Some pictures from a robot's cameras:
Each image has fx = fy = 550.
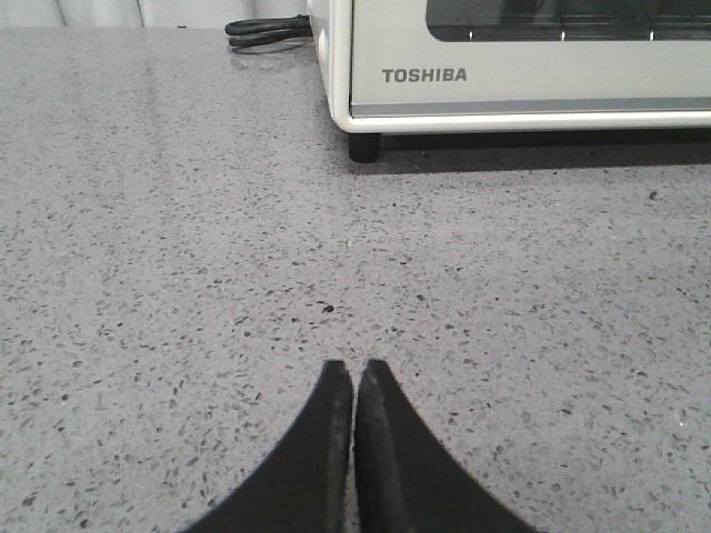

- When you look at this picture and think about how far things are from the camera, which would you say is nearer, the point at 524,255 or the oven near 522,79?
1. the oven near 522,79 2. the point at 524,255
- 2.
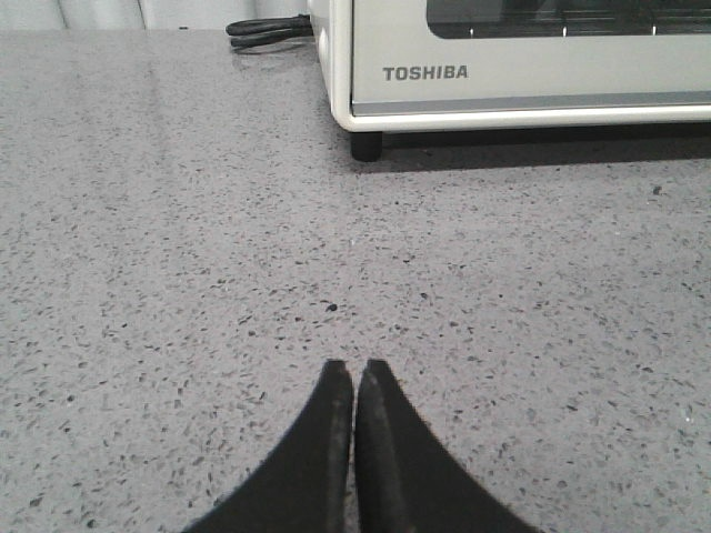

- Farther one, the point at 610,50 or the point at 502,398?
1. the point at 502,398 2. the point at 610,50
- 2.
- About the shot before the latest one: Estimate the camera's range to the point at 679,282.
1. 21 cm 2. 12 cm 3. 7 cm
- 1.
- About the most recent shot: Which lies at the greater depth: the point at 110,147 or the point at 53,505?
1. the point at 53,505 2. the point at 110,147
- 2.
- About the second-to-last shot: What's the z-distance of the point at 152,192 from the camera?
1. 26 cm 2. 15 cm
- 1.
